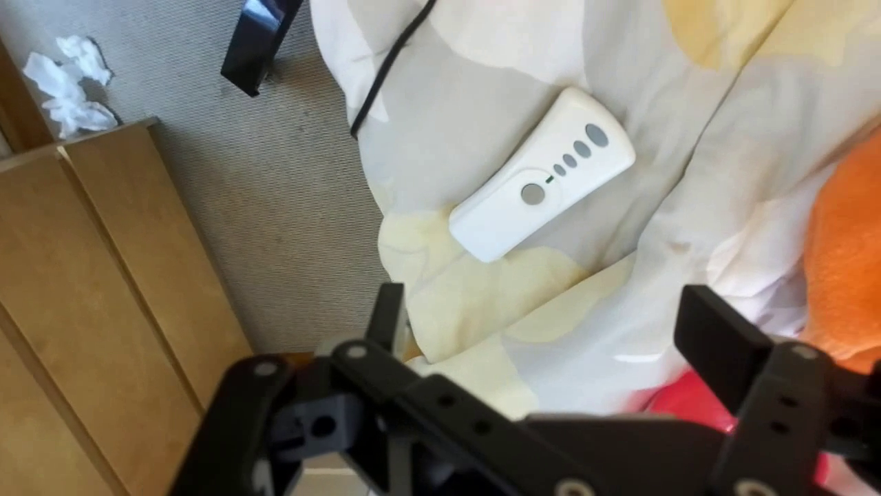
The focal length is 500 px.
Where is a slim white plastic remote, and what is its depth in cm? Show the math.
Location: (573, 153)
Endpoints: (471, 254), (611, 114)
Apparent size = sqrt((611 - 471)^2 + (254 - 114)^2) = 198 px
Physical size ≈ 13.1 cm
Distance from the camera = focal length * physical size / apparent size = 500 * 13.1 / 198 = 33.1 cm
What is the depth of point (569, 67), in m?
0.295
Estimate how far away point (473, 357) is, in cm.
38.5
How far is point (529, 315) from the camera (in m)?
0.365
